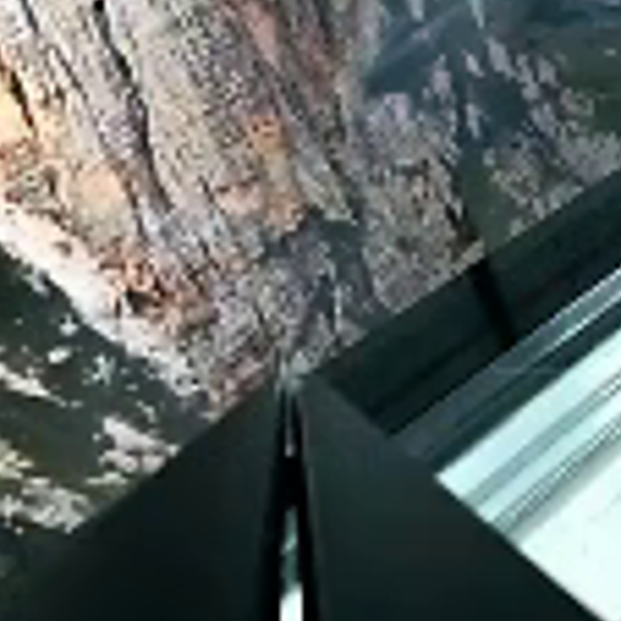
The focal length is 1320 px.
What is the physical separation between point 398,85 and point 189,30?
9.9cm

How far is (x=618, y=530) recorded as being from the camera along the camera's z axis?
58.2 cm

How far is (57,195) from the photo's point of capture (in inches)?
16.81

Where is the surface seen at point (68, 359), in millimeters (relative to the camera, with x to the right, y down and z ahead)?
(-78, 16, 425)

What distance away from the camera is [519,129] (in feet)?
1.859

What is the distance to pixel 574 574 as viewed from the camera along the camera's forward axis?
0.565m

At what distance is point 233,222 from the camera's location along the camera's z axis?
47.1 cm

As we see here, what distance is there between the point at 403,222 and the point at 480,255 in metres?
0.044

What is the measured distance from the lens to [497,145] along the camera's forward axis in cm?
55.8

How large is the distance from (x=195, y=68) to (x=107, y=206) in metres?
0.063

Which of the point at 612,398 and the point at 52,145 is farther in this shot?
the point at 612,398

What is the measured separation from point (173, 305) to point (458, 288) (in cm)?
13.9

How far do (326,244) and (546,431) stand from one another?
140 millimetres

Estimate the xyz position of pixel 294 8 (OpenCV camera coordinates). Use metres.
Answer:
(-0.006, -0.115, 0.494)

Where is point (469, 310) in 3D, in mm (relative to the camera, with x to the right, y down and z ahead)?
(65, 0, 544)

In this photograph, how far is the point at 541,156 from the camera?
1.886 ft

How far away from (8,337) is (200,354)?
7.4 cm

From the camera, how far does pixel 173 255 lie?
0.454m

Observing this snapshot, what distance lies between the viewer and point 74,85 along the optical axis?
0.434 metres
